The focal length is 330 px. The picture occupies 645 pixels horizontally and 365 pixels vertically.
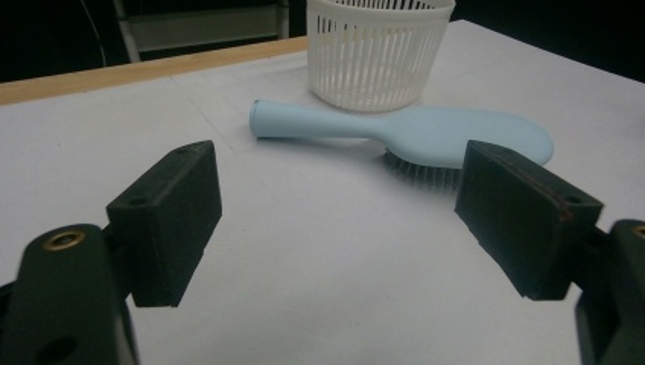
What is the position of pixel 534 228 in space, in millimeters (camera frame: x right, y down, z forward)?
(51, 11, 78)

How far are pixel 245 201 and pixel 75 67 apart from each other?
1539 mm

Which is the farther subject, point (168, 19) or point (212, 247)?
point (168, 19)

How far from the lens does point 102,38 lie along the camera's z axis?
1.334 meters

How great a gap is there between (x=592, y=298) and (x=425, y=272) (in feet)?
0.411

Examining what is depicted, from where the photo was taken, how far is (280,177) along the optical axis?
0.802 ft

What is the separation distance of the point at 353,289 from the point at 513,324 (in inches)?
3.36

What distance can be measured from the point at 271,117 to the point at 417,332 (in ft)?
0.595

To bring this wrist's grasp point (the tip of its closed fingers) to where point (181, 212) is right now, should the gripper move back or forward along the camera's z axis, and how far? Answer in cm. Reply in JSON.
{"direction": "back", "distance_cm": 2.7}

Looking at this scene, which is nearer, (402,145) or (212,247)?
(212,247)

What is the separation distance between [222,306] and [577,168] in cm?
30.5

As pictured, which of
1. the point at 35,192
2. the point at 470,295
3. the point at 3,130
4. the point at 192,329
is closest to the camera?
the point at 192,329

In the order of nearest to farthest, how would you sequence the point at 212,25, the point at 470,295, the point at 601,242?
the point at 601,242 < the point at 470,295 < the point at 212,25

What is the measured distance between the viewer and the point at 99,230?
0.069 meters

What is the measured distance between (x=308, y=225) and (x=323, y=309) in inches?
2.24

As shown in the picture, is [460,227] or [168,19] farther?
[168,19]

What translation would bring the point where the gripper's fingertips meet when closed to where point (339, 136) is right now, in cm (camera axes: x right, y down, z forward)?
(0.9, -3.2, 15.2)

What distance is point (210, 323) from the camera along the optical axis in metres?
0.160

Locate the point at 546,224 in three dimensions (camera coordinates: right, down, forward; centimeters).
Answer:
(5.1, 0.9, 7.5)

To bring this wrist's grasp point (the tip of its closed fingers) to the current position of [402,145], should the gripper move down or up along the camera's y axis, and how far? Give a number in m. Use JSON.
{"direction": "up", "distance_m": 0.022}

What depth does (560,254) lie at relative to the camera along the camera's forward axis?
0.074m

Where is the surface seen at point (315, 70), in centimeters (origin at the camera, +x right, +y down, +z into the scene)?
(-0.7, -10.9, 32.0)

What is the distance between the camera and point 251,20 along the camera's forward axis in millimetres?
1684

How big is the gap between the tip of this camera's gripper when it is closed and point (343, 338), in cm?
9.6

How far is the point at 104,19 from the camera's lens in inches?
51.22

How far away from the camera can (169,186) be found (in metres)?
0.077

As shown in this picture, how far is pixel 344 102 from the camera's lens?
31.7 centimetres
